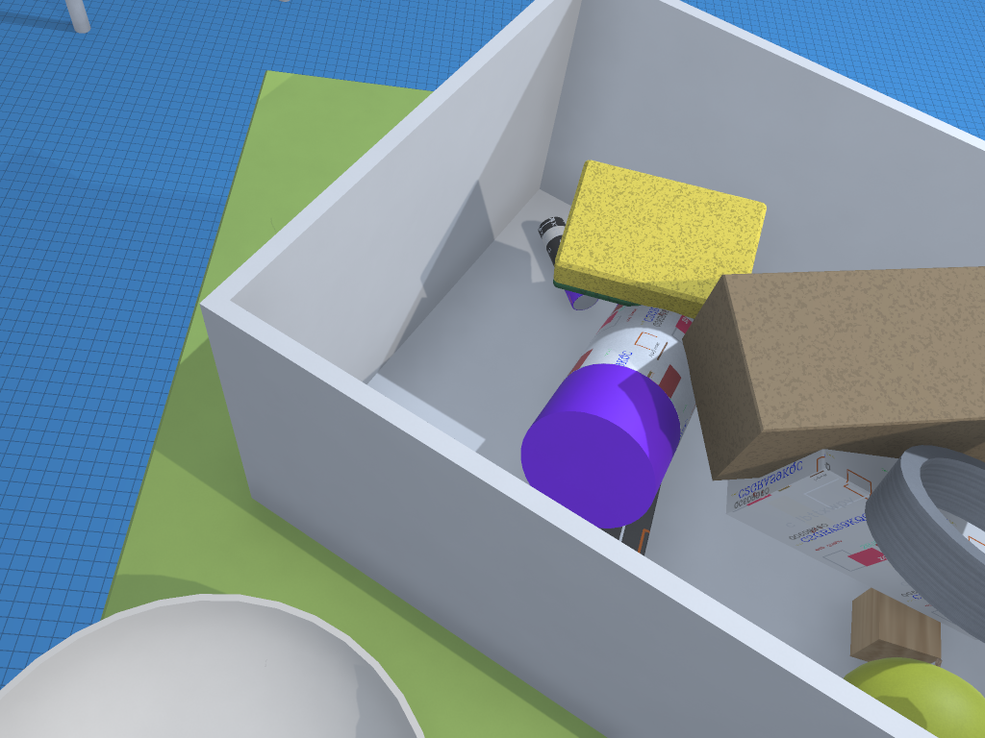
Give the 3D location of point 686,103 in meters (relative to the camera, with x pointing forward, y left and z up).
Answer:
(0.496, -0.111, 0.152)

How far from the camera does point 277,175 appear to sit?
591 millimetres

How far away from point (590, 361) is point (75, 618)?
0.889 m

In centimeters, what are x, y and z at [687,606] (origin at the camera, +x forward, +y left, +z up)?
(27.8, -6.2, -7.6)

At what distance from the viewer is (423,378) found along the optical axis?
20.16 inches

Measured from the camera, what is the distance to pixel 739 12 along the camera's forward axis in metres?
1.877

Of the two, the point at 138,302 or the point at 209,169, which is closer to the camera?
the point at 138,302

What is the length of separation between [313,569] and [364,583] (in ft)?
0.089

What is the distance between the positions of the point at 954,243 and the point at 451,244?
0.903ft

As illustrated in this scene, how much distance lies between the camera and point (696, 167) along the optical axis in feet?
1.717

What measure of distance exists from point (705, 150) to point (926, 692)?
0.308 meters

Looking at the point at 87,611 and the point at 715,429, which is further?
the point at 87,611

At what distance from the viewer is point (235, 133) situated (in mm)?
1502

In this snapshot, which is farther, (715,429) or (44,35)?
(44,35)

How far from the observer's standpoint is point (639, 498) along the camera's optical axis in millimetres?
361

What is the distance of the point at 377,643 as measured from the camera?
16.85 inches

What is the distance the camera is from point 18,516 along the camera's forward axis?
1090 mm
